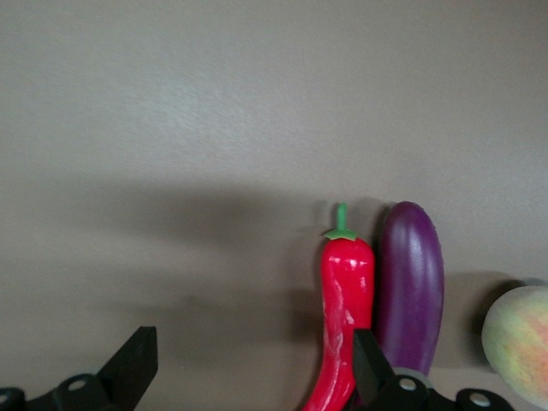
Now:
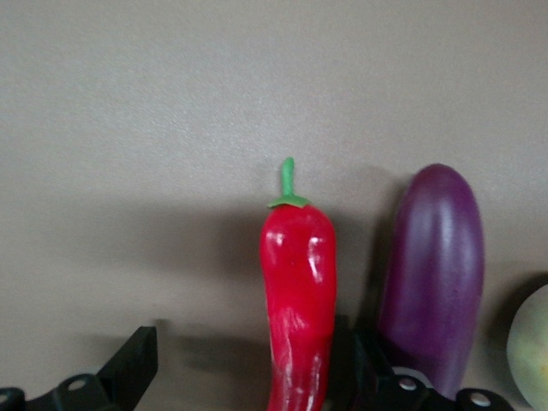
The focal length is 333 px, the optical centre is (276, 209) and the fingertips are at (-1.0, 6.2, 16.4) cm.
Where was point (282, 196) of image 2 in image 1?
[336, 229]
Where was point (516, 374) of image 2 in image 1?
[492, 359]
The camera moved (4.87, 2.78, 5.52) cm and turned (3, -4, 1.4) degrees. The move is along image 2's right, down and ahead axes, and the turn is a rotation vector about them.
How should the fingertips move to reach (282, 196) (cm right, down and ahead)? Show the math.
In image 1: (336, 229)
Lens distortion: small
Corrected for the turn = (336, 229) rotated by (-3, 4, -1.4) degrees = (361, 245)
Disparity in x = 361 - 282 = 79 px
Pixels from centre = 361 - 276 = 85 px
Depth = (focal length * move right - pixels from centre * move ahead) / disparity = (333 * 4.87 - 85 * 5.52) / 79 = (1621.71 - 469.2) / 79 = 1152.51 / 79 = 14.6 cm
Right of the camera = (x - centre x) * depth / focal length = (282 - 276) * 14.6 / 333 = 0.3 cm
Down from the camera = (y - centre y) * depth / focal length = (196 - 209) * 14.6 / 333 = -0.6 cm
From the fingertips = (right, down, depth) - fingertips = (0.3, -0.6, 14.6) - (-1.0, 6.2, 16.4) = (1.3, -6.8, -1.8) cm
Would the fingertips close on that exact spot? no
